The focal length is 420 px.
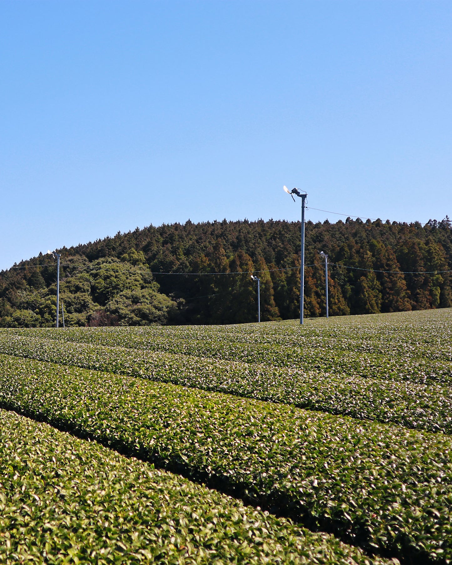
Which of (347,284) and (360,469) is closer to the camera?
(360,469)

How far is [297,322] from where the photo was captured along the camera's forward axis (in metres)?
33.3

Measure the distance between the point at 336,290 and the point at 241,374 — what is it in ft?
142

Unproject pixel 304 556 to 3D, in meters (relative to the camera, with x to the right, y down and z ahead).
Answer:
(0.82, 2.86, 4.41)

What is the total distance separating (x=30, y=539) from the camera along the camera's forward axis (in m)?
4.28

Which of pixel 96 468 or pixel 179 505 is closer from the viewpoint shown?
pixel 179 505

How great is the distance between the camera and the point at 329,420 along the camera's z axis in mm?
8438

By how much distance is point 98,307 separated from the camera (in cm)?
5662

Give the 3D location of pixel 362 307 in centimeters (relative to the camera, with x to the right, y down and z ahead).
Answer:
(1731, 315, 5344)

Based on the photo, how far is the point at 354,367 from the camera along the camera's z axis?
13453 millimetres

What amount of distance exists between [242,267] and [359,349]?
40685mm

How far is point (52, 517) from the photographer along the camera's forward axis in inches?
184

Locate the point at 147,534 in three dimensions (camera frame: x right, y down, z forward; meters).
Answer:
(-0.83, 2.67, 4.47)

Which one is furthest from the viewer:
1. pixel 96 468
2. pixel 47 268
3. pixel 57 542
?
pixel 47 268

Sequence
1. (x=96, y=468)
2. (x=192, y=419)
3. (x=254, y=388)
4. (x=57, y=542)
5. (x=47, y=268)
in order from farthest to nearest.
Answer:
(x=47, y=268) → (x=254, y=388) → (x=192, y=419) → (x=96, y=468) → (x=57, y=542)

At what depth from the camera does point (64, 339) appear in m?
23.3

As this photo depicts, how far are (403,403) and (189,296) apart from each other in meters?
52.0

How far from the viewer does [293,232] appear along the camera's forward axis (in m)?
73.9

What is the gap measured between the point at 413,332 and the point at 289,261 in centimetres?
3916

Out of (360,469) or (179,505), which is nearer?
(179,505)

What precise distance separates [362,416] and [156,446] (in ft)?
15.6

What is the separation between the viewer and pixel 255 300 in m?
52.5

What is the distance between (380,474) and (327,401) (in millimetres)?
4089
